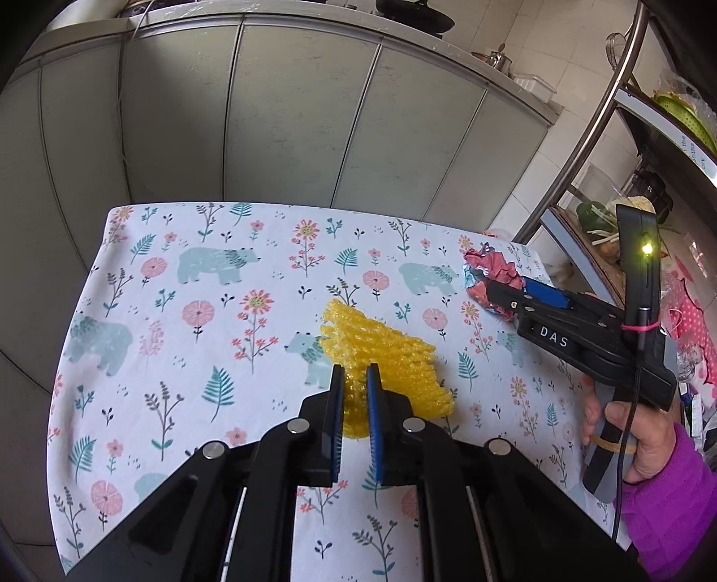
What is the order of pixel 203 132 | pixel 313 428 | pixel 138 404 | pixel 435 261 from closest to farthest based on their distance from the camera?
pixel 313 428 < pixel 138 404 < pixel 435 261 < pixel 203 132

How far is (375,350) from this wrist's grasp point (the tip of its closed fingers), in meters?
0.02

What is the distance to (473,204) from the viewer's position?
1085mm

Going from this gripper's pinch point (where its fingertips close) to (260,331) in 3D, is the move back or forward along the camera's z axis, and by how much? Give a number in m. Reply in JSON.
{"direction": "forward", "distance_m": 0.038}

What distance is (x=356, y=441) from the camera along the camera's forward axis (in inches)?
5.67

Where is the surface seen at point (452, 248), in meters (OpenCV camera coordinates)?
(0.103, -0.060, 0.279)

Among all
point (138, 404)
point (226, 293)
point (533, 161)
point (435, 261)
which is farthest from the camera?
point (533, 161)

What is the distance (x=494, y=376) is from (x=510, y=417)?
0.124 ft

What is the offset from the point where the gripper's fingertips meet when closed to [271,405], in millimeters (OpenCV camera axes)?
(-48, 22, 13)

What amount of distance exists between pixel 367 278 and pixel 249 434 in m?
0.15

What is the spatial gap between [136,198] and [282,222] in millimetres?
938

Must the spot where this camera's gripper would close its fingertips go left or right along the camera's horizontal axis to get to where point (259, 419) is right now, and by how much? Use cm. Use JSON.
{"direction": "left", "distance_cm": 5.3}

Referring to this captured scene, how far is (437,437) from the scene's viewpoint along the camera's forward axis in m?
0.07

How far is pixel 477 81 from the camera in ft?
2.05

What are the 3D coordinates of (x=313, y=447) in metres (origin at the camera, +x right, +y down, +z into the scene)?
(-0.013, 0.043, 0.074)

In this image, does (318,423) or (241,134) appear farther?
(241,134)

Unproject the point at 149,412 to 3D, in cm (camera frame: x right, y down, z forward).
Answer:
(-11.6, 6.1, 11.4)

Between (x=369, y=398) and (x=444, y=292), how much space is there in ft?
0.56

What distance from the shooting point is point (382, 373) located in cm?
13.4

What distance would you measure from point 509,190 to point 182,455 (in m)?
1.35

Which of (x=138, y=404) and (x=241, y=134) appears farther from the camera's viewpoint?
(x=241, y=134)

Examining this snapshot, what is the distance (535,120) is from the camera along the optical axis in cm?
73.6

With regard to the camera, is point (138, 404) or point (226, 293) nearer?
point (138, 404)

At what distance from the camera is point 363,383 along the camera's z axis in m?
0.12

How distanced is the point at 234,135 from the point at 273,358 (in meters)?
0.82

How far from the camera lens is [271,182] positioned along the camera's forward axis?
852 millimetres

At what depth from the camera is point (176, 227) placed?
19.1 cm
